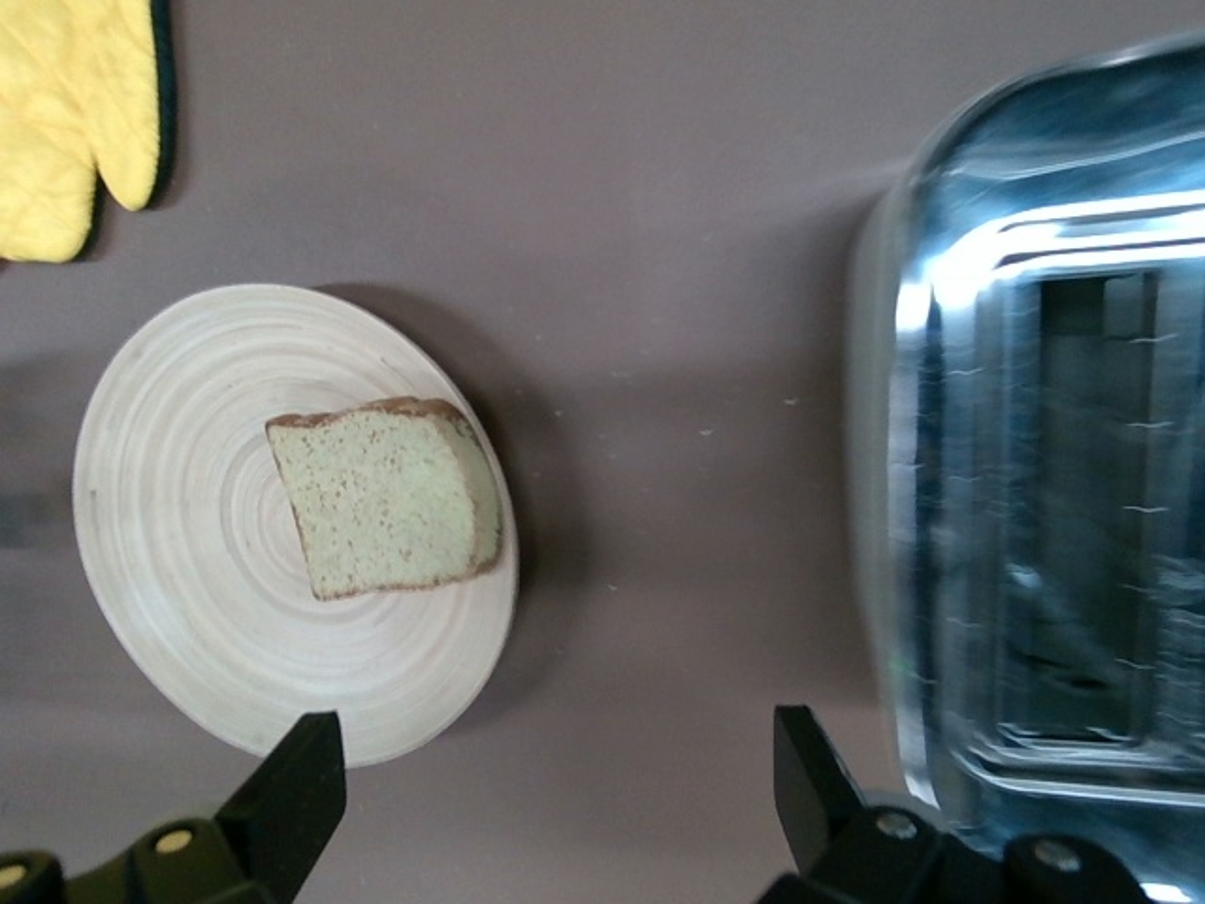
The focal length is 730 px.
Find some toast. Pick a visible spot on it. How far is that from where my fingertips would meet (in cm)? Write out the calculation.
Where the fingertips would meet: pixel (559, 720), depth ≈ 16.4 cm
Toast: pixel (386, 501), depth ≈ 43.9 cm
Ahead = object depth - fingertip depth = 43.9 - 16.4 = 27.5 cm
Right of the fingertips ≈ -12.2 cm
Down from the fingertips ≈ -3.1 cm
Straight-line distance = √(ahead² + right² + down²) = √(27.5² + (-12.2)² + (-3.1)²) = 30.2 cm
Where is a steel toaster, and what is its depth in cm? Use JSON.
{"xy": [1055, 528], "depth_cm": 21.6}
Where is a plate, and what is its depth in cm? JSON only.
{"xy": [189, 564], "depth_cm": 47.9}
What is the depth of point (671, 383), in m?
0.403
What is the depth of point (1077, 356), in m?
0.204
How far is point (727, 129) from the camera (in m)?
0.371
